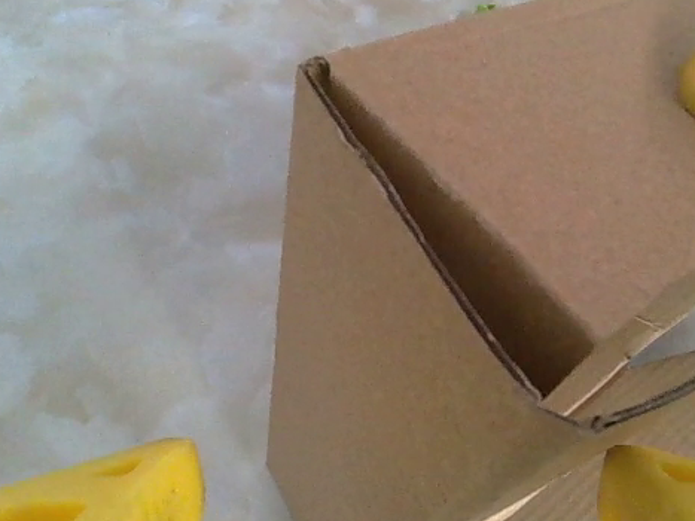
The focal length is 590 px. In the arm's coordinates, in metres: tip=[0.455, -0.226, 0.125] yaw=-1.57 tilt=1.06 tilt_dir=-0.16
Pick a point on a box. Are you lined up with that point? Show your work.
Box: at (393, 346)
Going straight down, the gripper lands at: (401, 473)
Offset right in the image ≈ -0.009 m
Offset up in the image ≈ 0.010 m
Image right, in the arm's axes = (cos(yaw), sin(yaw)) = (cos(-1.57), sin(-1.57)) = (0.001, -1.000)
Image up, in the arm's axes = (-sin(yaw), cos(yaw)) = (1.000, 0.001)
Move = offset right * image right + offset up * image up = -0.009 * (0.001, -1.000) + 0.010 * (1.000, 0.001) = (0.010, 0.009) m
Target = tip + move = (0.455, -0.226) + (0.010, 0.009) = (0.465, -0.217) m
Length of the move = sqrt(0.010^2 + 0.009^2) = 0.013 m
Lined up (within 0.02 m)? 0.013 < 0.02, so yes
